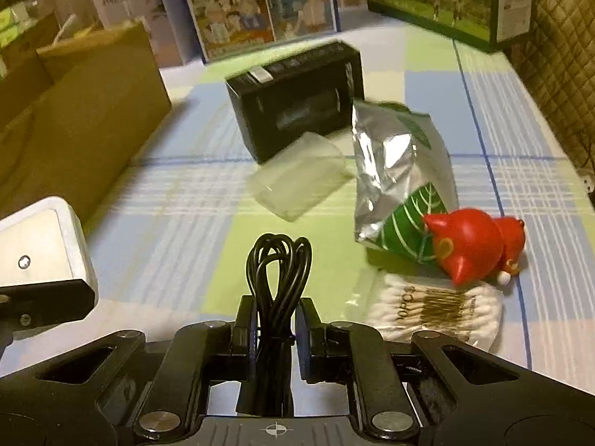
the black box_width = 80 mm
shallower of the black box and the silver foil bag = the silver foil bag
